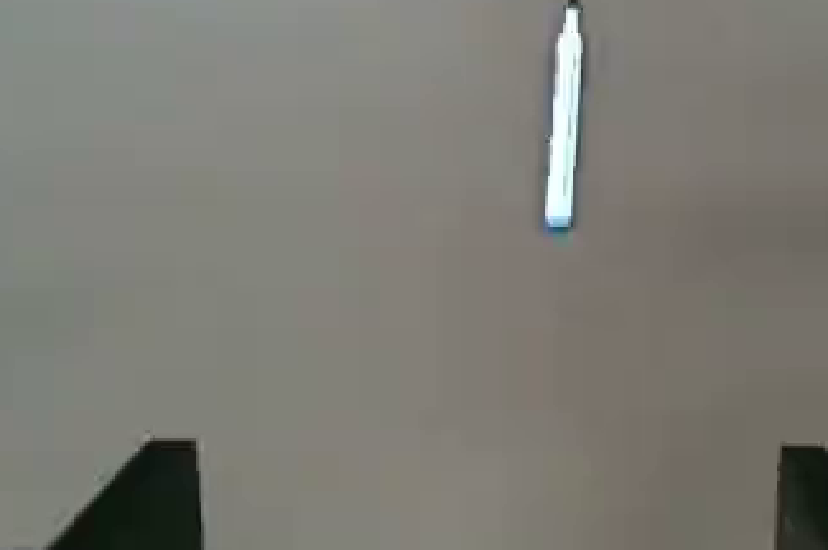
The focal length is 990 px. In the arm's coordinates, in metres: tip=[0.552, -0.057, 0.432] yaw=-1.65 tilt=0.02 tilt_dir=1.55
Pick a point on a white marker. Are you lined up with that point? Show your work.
White marker: pixel (569, 49)
Where the gripper would land: (559, 132)
Error right in the picture ≈ 0.006 m
Error up in the picture ≈ 0.048 m
Picture right, in the arm's axes = (cos(yaw), sin(yaw)) = (cos(-1.65), sin(-1.65)) = (-0.079, -0.997)
Picture up, in the arm's axes = (-sin(yaw), cos(yaw)) = (0.997, -0.079)
Move = error right × picture right + error up × picture up = 0.006 × (-0.079, -0.997) + 0.048 × (0.997, -0.079) = (0.047, -0.010) m
New position = tip + move = (0.552, -0.057) + (0.047, -0.010) = (0.599, -0.067) m
Length of the move = √(0.047² + (-0.010)²) = 0.048 m
Lined up (within 0.02 m)? 0.048 ≥ 0.02, so no
